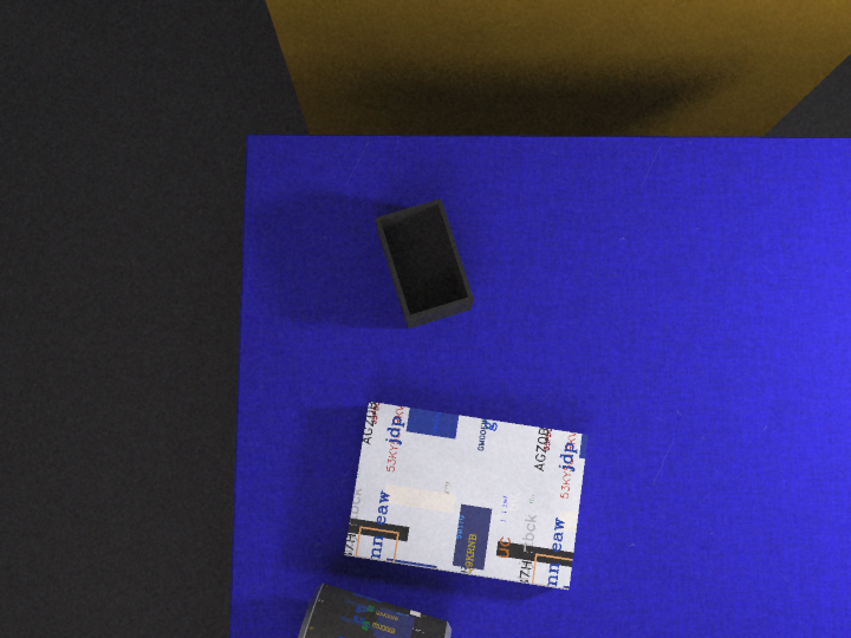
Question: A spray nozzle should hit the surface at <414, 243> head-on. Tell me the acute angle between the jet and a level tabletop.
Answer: 90 deg

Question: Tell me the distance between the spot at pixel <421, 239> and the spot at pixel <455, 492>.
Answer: 8.6 inches

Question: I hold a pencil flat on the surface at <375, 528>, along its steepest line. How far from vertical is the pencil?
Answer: 90 deg

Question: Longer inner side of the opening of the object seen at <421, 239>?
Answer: 3.2 inches

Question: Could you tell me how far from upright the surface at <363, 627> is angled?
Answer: 57 deg

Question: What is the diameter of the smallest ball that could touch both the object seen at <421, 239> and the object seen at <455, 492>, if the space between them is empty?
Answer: 2.7 inches

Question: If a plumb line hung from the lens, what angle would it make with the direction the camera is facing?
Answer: 9 deg

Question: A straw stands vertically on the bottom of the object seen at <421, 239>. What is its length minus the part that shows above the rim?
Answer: 1.8 inches

